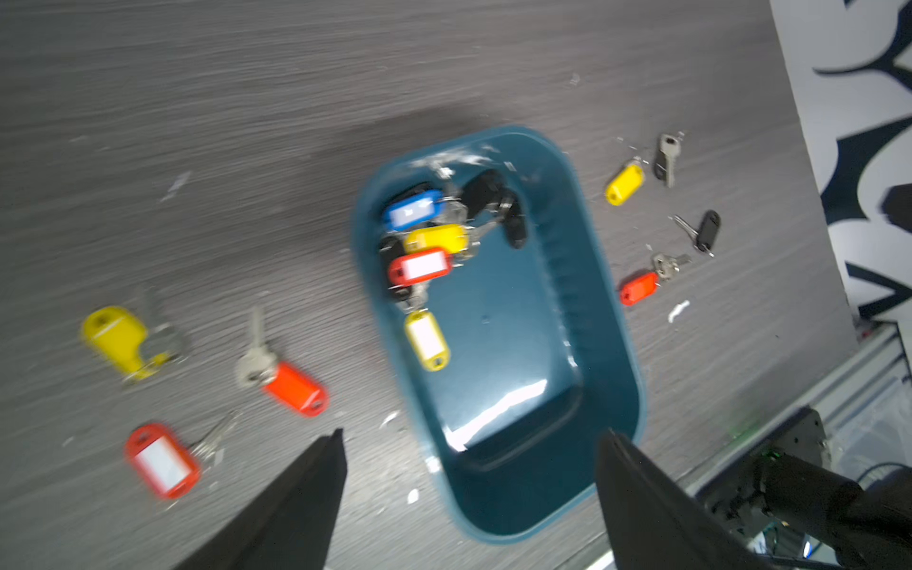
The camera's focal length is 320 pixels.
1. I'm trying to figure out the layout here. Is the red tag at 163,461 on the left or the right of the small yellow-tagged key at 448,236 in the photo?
Left.
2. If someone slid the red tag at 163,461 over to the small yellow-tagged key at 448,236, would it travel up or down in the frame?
Up.
